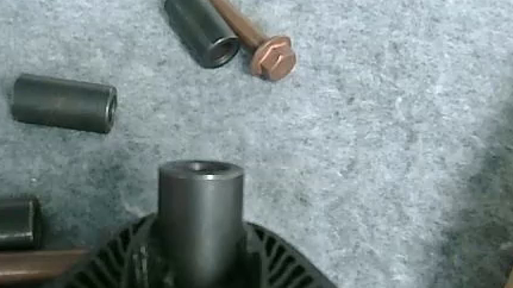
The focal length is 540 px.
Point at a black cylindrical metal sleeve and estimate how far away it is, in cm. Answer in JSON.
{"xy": [51, 101], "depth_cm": 18.2}
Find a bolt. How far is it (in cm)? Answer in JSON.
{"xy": [274, 60], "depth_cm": 20.7}
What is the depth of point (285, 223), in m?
0.183
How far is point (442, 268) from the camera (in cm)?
18.2
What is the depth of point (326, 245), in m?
0.181
